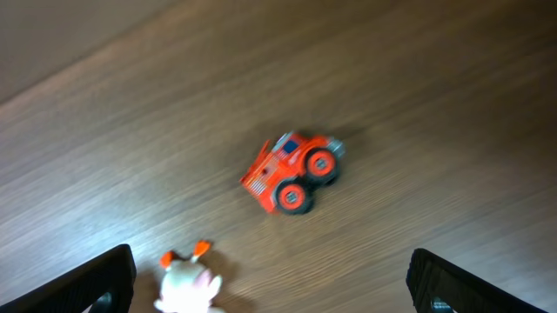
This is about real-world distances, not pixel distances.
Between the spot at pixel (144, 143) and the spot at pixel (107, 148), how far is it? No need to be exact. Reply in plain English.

Taking depth into account, the spot at pixel (107, 148) and the spot at pixel (144, 143) are 48 mm apart.

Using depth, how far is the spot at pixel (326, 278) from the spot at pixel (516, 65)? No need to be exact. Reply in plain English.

The distance from the spot at pixel (326, 278) to the spot at pixel (516, 65) is 328 mm.

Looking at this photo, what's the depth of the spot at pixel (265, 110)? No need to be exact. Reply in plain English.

The z-distance from the camera to the spot at pixel (265, 110) is 339 mm.

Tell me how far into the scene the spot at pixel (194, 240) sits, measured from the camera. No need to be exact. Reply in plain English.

The z-distance from the camera to the spot at pixel (194, 240) is 338 mm.

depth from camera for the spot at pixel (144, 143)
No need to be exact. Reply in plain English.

From the viewpoint of this photo, the spot at pixel (144, 143) is 348 mm away.

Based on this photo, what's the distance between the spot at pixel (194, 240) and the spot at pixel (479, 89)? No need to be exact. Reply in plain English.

The distance from the spot at pixel (194, 240) to the spot at pixel (479, 89) is 378 mm.

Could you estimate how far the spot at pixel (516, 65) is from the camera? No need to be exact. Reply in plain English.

The spot at pixel (516, 65) lies at roughly 321 mm from the camera.

